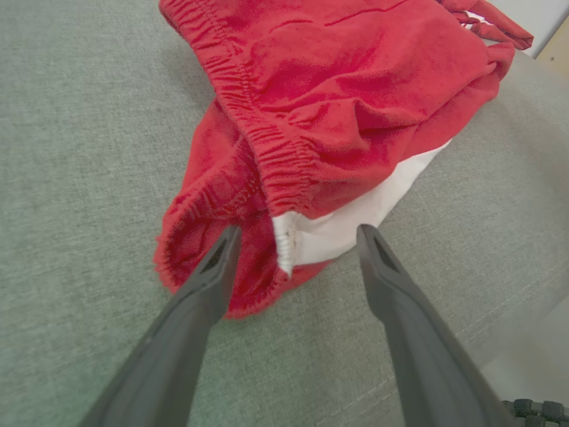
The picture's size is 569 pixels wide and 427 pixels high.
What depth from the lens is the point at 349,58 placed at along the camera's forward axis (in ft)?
0.52

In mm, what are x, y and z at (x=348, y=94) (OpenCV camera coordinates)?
(33, -61, 149)

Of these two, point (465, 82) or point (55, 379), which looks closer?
point (55, 379)

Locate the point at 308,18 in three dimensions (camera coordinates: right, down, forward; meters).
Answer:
(0.013, -0.109, 0.163)

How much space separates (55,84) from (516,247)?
265 millimetres

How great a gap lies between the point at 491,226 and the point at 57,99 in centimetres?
24.2

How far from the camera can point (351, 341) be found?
112 mm

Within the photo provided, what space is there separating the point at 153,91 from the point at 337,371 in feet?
0.52

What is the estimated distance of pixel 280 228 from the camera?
10.6 cm

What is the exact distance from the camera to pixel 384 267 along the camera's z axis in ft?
0.29

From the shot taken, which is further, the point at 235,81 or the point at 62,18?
the point at 62,18

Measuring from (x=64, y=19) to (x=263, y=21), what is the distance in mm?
120

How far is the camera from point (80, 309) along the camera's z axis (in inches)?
3.68

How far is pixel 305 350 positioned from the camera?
0.10m

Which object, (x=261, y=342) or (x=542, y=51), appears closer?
(x=261, y=342)

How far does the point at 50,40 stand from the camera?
0.16m

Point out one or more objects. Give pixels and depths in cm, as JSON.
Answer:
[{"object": "crumpled red garment", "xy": [343, 88], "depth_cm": 15.0}]

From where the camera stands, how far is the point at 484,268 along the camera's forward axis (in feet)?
0.49
